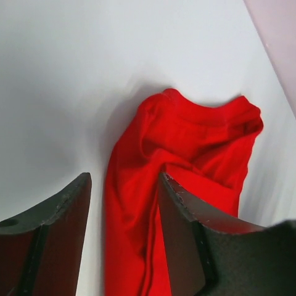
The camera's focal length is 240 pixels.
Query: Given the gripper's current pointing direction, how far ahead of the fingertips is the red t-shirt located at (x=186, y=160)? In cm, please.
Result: 4.3
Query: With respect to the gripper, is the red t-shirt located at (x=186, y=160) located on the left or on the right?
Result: right
